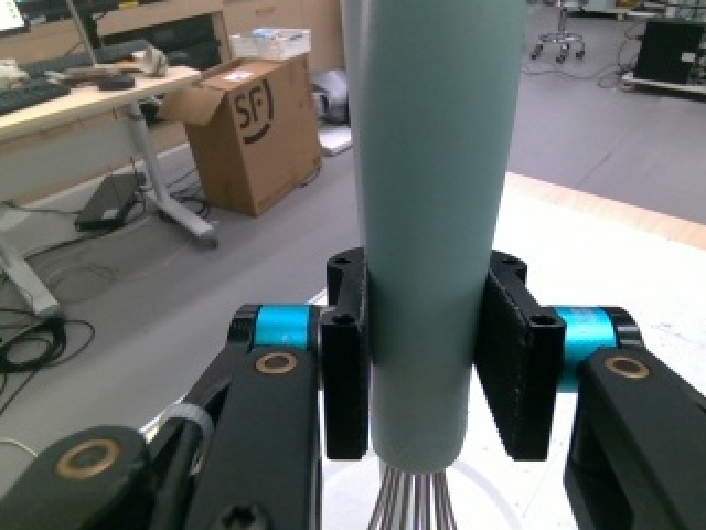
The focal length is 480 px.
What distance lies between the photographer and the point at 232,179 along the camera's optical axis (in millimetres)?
1967

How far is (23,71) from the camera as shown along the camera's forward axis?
1557mm

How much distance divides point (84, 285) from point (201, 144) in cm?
67.8

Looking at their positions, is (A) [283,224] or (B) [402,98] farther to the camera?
(A) [283,224]

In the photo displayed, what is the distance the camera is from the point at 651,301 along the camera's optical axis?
0.57m

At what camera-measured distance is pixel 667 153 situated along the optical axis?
2.25m

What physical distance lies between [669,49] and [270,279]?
275.4 centimetres

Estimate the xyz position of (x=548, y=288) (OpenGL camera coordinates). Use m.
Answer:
(0.253, -0.030, -0.609)

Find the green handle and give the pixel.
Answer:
(435,208)

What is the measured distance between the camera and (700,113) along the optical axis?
8.563ft

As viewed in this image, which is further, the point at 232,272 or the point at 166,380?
the point at 232,272

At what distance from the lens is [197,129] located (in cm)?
187.7

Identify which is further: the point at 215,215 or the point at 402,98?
the point at 215,215

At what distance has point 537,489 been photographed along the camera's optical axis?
0.41 metres

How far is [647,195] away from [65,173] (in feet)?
7.56

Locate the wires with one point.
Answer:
(409, 509)

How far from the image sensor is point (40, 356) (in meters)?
1.46

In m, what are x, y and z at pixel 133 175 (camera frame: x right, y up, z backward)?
(-1.043, 0.426, -2.326)

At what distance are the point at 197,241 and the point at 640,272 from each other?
5.343 ft
